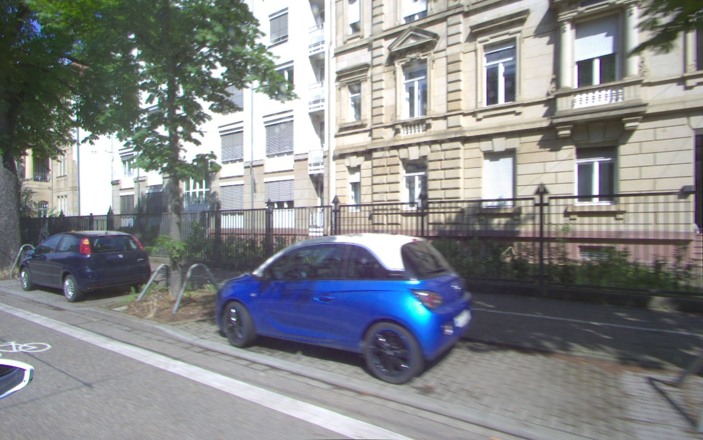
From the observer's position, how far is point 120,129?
6.62 m

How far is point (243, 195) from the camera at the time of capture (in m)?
20.6

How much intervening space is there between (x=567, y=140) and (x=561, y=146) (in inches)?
9.6

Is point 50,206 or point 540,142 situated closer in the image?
point 540,142

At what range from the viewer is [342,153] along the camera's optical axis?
1676cm

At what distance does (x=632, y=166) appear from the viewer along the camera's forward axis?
11110 millimetres

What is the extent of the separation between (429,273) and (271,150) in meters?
17.1

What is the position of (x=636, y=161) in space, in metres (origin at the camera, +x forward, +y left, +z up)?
(11.08, -8.77, 1.93)

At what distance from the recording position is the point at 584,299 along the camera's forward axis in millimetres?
6734

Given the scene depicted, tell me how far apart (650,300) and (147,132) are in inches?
371

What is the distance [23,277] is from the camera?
9393 mm

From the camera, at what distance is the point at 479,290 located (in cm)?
777

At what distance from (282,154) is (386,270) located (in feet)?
53.5

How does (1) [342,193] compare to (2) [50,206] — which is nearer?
(1) [342,193]

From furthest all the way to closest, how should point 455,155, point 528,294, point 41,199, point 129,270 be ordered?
1. point 41,199
2. point 455,155
3. point 129,270
4. point 528,294

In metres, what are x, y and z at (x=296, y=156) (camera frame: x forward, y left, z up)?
(18.32, 2.83, 3.42)

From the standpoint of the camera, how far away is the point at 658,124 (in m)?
10.8

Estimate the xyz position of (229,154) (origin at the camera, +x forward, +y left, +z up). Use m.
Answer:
(21.41, 7.32, 4.11)

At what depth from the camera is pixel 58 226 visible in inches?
799

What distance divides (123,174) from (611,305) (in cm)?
3178

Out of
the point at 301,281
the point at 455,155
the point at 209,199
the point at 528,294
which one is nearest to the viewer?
the point at 301,281

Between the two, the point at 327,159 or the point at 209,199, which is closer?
the point at 327,159

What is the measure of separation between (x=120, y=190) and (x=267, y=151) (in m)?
15.9
